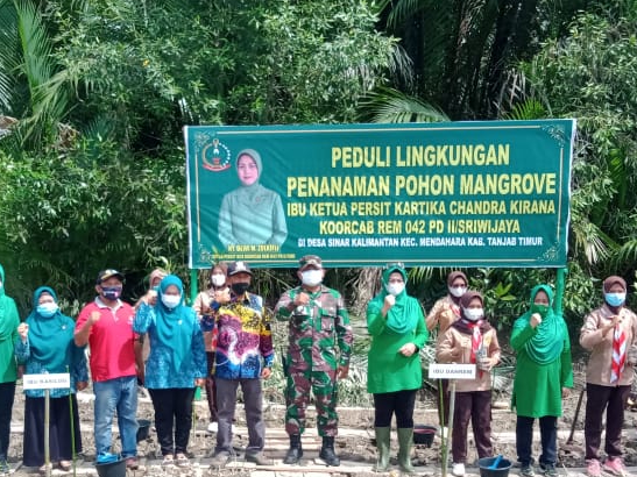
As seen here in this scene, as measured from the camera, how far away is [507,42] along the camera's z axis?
14.0 metres

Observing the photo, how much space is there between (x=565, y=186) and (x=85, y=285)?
6062 millimetres

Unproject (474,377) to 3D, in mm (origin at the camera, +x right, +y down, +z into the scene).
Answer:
(1206, 1083, 7102)

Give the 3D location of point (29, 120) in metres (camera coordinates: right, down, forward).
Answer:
(-3.94, -1.61, 12.34)

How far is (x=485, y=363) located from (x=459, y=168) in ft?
8.04

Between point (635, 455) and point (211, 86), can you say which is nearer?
point (635, 455)

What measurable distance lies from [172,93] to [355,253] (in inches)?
120

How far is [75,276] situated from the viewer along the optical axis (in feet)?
37.7

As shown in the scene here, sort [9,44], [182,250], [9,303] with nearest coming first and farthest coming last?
1. [9,303]
2. [182,250]
3. [9,44]

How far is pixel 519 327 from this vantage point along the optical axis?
7.38 m

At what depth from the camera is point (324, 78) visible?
10.9 metres

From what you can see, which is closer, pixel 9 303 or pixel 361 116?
pixel 9 303

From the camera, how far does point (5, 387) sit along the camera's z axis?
704 cm

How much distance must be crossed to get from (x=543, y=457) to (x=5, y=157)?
7.54 metres

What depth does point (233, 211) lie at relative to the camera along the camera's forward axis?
9.27m

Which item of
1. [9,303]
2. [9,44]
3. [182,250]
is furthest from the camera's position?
[9,44]

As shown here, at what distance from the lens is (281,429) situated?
892cm

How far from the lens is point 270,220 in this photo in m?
9.29

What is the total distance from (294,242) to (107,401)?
2981 mm

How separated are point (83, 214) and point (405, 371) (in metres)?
5.25

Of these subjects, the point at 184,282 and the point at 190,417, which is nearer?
the point at 190,417

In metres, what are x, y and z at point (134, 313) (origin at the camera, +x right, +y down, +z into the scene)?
(-1.48, 0.60, 7.20)

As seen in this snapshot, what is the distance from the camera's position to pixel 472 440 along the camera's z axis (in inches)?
343
